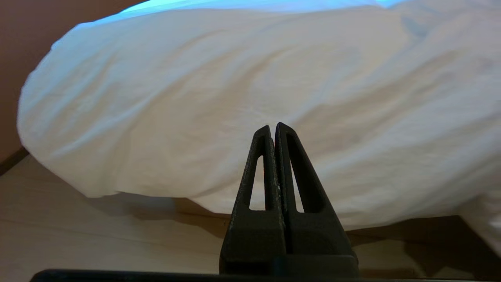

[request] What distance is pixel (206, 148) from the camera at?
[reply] ~19.6 inches.
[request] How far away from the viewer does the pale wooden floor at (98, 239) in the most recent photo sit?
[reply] ~33.2 inches.
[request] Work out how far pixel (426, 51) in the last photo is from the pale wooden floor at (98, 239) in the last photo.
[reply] ~40.8 inches.
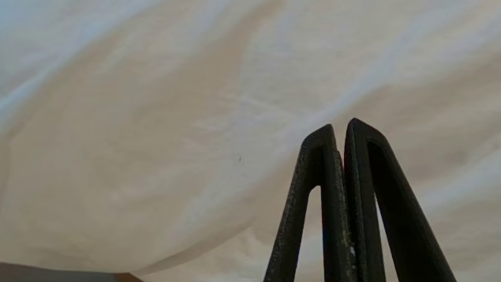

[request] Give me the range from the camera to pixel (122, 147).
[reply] ~20.1 inches.
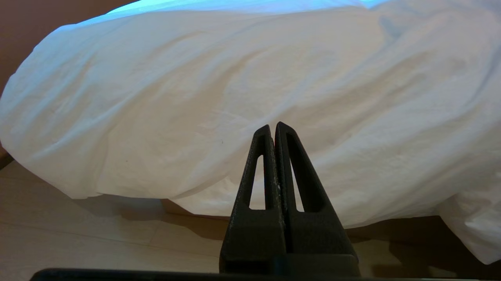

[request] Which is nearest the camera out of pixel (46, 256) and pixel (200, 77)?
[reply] Pixel (200, 77).
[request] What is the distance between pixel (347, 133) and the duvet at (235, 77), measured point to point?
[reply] ~8.7 inches.
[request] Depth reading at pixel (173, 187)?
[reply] ~20.9 inches.
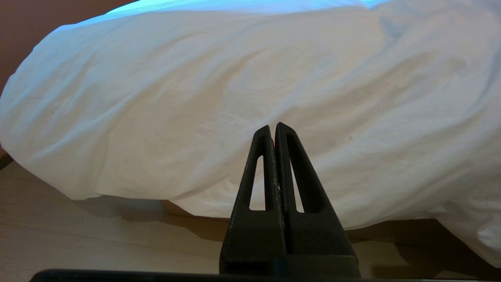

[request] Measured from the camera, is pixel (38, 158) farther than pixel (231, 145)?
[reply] Yes.
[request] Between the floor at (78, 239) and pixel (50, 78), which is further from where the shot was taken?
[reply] The floor at (78, 239).
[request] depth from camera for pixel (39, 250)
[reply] ~32.4 inches.
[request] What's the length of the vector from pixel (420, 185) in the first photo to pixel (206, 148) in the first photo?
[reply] ~14.7 inches.
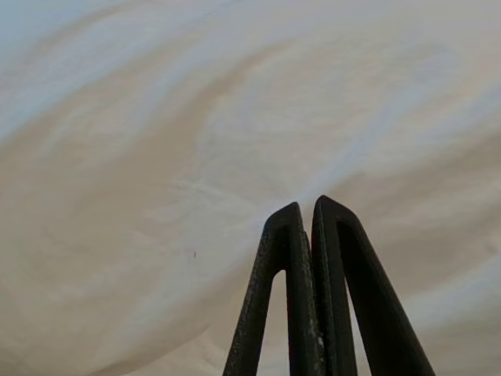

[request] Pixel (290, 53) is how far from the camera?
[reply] ~18.5 inches.
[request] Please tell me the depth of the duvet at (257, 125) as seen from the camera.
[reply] ~17.9 inches.
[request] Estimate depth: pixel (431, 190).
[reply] ~16.2 inches.
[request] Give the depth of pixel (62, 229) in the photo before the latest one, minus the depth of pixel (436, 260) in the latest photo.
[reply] 18.4 inches.
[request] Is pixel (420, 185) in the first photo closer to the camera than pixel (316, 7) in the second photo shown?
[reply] Yes.
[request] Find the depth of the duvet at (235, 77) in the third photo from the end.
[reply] ~18.4 inches.
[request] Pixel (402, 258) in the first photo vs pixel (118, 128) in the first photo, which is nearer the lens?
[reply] Pixel (118, 128) in the first photo.
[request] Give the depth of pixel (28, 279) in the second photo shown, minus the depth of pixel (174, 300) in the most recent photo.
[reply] 19.8 inches.
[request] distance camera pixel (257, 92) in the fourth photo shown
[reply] ~17.9 inches.
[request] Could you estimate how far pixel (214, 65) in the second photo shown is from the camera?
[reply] ~19.0 inches.
